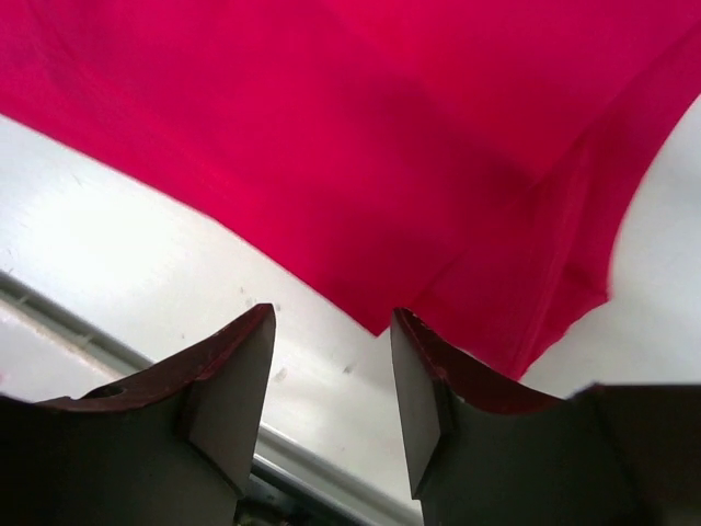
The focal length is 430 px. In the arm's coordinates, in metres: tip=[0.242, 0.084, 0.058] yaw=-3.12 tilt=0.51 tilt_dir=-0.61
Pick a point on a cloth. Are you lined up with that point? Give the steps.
Cloth: at (439, 159)
Where the gripper would land: (374, 262)
Error right in the picture: about 0.021 m
Error up in the picture: about 0.047 m
Picture right, in the arm's axes = (cos(yaw), sin(yaw)) = (cos(-3.12), sin(-3.12)) = (-1.000, -0.022)
Picture up, in the arm's axes = (-sin(yaw), cos(yaw)) = (0.022, -1.000)
Move = error right * picture right + error up * picture up = 0.021 * (-1.000, -0.022) + 0.047 * (0.022, -1.000) = (-0.020, -0.047) m
Goal = tip + move = (0.242, 0.084) + (-0.020, -0.047) = (0.222, 0.037) m
Length of the move = sqrt((-0.020)^2 + (-0.047)^2) = 0.051 m
Lined up (within 0.02 m)? 0.051 >= 0.02, so no
